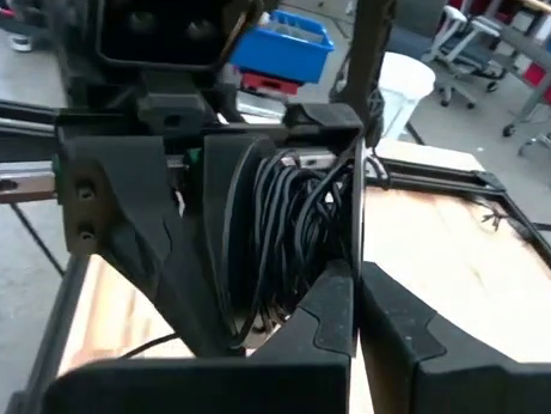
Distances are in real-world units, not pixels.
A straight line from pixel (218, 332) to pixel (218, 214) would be 3.5 cm long.
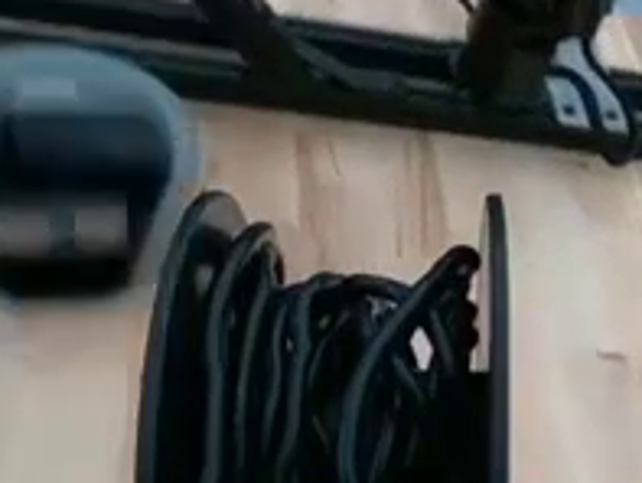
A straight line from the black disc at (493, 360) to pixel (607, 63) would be 68.0 cm long.
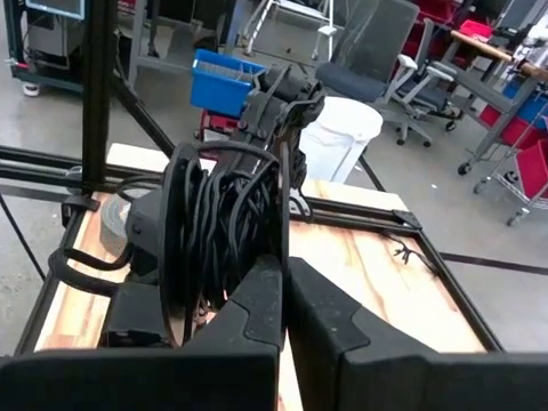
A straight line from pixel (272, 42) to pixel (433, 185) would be 284.6 cm long.
